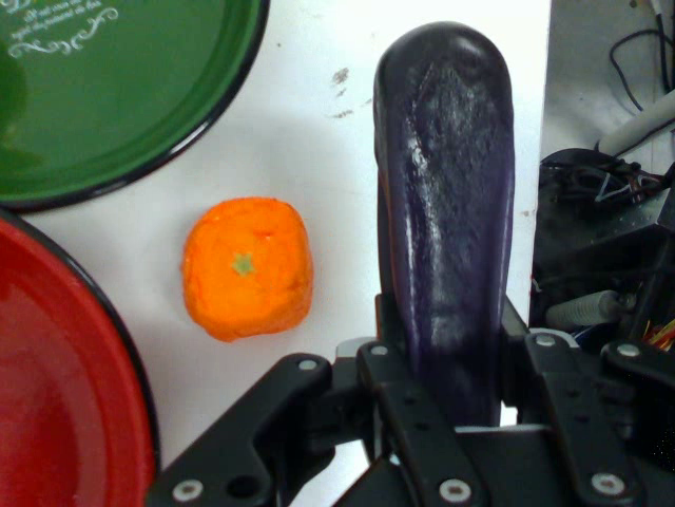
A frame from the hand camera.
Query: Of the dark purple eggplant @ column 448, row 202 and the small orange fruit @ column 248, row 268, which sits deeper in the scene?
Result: the small orange fruit
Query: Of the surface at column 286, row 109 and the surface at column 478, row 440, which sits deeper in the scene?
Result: the surface at column 286, row 109
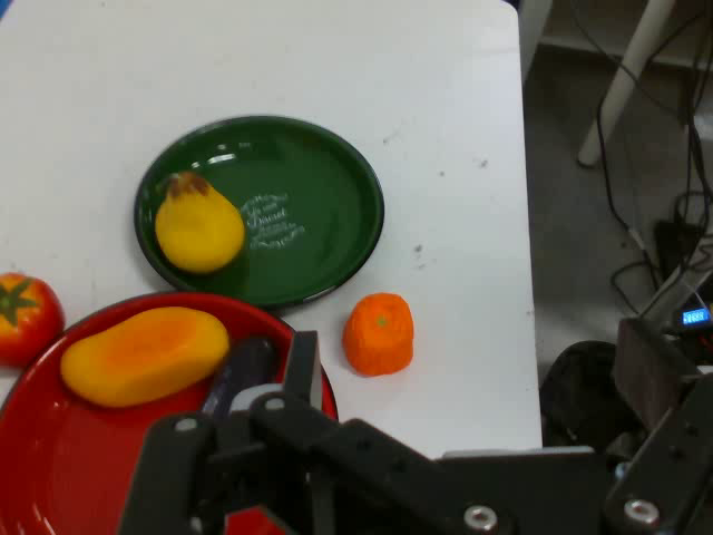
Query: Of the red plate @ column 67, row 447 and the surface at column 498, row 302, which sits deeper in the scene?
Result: the surface at column 498, row 302
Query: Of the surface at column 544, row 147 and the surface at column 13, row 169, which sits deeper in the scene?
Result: the surface at column 544, row 147
